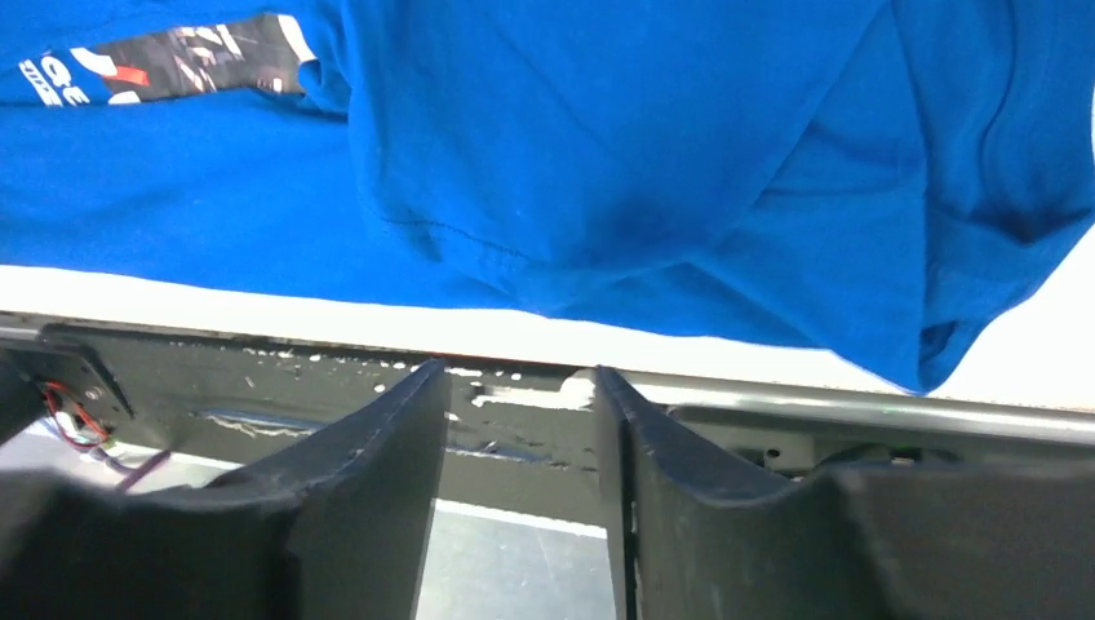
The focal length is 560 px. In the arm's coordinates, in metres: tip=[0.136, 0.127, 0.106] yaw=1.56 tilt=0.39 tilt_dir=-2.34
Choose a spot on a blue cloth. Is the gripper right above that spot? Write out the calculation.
Blue cloth: pixel (620, 142)
Where the gripper would land: (588, 237)
Offset right in the picture ≈ 0.010 m
Offset up in the picture ≈ 0.037 m
Picture right, in the arm's axes = (cos(yaw), sin(yaw)) = (cos(1.56), sin(1.56)) = (0.011, 1.000)
Picture up, in the arm's axes = (-sin(yaw), cos(yaw)) = (-1.000, 0.011)
Move = offset right × picture right + offset up × picture up = 0.010 × (0.011, 1.000) + 0.037 × (-1.000, 0.011) = (-0.037, 0.010) m
Goal = tip + move = (0.136, 0.127) + (-0.037, 0.010) = (0.099, 0.137) m
Length of the move = √((-0.037)² + 0.010²) = 0.038 m
Lined up (within 0.02 m)? 0.038 ≥ 0.02, so no
